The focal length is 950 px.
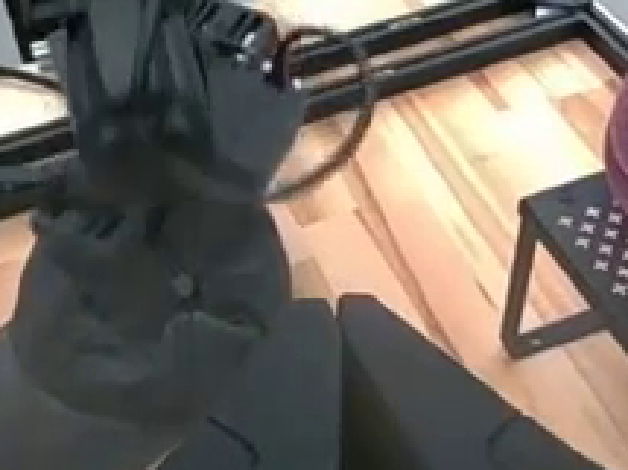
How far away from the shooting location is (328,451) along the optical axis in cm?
7.0

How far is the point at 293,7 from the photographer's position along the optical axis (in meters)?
0.855

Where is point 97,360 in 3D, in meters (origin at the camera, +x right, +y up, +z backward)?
(-0.126, -0.072, -0.544)

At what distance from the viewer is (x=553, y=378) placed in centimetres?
58.9

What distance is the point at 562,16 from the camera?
79.9 centimetres

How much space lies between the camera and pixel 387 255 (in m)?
0.662

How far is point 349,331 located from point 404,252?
570 mm

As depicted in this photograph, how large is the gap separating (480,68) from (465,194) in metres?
0.144

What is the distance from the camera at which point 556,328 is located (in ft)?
2.009

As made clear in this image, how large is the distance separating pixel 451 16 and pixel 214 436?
2.540ft

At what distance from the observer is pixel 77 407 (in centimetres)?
54.4

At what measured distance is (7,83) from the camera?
813 millimetres

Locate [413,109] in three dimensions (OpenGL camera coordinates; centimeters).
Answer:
(7.8, 10.1, -75.9)

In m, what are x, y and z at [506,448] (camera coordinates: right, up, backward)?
(0.014, -0.016, -0.072)

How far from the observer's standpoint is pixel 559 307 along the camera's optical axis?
0.622m
